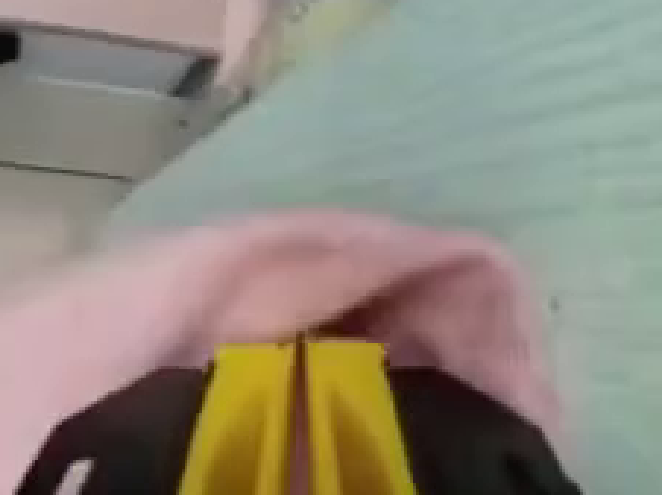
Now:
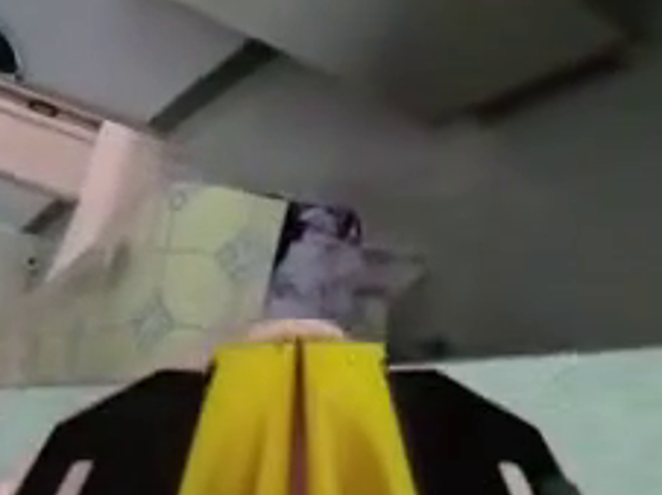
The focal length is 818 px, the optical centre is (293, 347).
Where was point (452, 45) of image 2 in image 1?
out of view
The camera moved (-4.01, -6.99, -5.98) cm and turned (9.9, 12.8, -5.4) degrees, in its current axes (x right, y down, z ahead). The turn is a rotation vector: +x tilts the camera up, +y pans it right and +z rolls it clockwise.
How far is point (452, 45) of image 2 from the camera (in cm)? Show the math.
Same point in image 1: out of view, so can't triangulate
Depth ≈ 125.7 cm
